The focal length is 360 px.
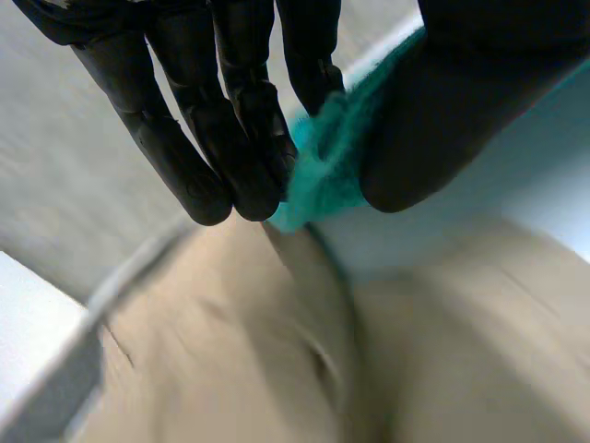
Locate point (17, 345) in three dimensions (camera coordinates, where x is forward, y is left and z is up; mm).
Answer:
(395, 306, -133)

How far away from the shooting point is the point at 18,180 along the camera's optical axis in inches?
18.46

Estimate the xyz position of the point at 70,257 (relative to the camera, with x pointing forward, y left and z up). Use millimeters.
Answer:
(518, 325, -47)

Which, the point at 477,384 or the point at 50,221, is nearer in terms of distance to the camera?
the point at 477,384

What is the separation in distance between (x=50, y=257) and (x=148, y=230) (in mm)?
137

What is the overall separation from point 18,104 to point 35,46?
7.3 cm

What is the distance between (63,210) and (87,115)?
13.5 centimetres

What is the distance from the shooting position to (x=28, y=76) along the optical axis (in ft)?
1.439

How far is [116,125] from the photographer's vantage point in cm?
48.7

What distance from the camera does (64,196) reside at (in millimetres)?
492

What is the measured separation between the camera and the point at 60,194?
49.0 cm

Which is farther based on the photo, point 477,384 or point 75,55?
point 75,55

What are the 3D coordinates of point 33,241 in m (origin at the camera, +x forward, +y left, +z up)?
(0.496, 0.363, -0.023)

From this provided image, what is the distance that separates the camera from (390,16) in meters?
0.575

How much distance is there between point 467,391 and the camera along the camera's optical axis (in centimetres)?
14.4

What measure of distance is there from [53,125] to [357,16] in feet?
1.512

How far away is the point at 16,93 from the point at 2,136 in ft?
0.184

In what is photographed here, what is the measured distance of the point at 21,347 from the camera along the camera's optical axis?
15.59 inches

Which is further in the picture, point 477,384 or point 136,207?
point 136,207

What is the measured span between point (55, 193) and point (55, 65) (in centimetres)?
16.4

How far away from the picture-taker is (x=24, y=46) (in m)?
0.429
